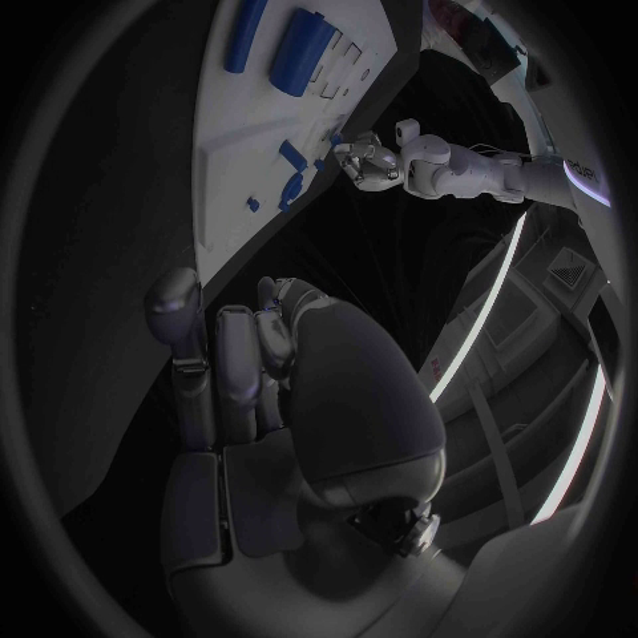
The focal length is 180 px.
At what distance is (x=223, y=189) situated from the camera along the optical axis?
0.493 feet

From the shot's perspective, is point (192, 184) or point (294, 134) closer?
point (192, 184)

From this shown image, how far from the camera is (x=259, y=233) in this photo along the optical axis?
39.5 centimetres

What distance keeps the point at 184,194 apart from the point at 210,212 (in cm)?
3.1

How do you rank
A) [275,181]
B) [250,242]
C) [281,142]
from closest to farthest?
[281,142] → [275,181] → [250,242]

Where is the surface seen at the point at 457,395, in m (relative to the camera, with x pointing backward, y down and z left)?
(-1.722, 0.762, -1.771)

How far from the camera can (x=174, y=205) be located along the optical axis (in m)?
0.12

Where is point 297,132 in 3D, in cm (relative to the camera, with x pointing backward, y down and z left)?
(-19.2, -19.9, 2.2)

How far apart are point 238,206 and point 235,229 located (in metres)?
0.05

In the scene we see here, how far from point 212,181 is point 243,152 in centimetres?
3.9

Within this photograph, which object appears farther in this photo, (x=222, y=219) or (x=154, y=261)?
(x=222, y=219)

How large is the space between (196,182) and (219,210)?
4.6cm

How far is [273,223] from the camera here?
439 millimetres

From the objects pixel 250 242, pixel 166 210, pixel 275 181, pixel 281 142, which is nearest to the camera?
pixel 166 210

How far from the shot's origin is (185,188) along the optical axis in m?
0.12

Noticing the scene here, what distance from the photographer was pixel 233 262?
14.20 inches

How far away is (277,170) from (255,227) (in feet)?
0.43

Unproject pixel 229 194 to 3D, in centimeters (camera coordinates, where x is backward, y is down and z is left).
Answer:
(-16.6, -10.7, 9.2)

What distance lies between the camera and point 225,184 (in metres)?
0.15

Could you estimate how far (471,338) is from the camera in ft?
4.47

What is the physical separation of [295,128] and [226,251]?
0.19 metres

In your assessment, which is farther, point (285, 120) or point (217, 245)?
point (217, 245)

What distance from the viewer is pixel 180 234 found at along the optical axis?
0.15 meters
